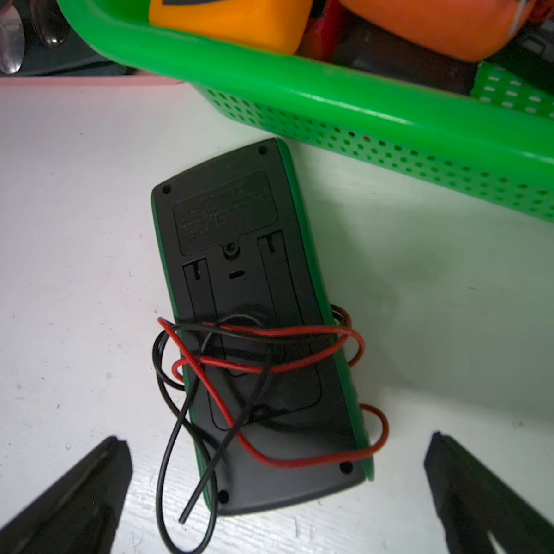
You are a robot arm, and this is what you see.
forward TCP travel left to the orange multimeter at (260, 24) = 8.8 centimeters
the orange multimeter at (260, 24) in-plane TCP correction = Left by 0.7 centimeters and up by 11.5 centimeters
